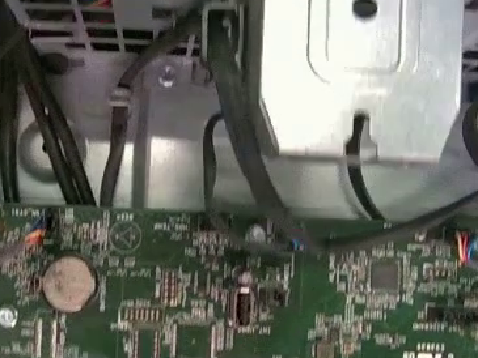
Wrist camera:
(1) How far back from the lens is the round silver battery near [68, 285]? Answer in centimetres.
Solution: around 19.8 cm
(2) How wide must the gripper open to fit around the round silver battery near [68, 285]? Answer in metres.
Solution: around 0.022 m
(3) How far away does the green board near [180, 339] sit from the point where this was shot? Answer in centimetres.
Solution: around 20.5 cm
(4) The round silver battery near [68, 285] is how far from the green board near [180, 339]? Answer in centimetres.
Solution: around 4.8 cm
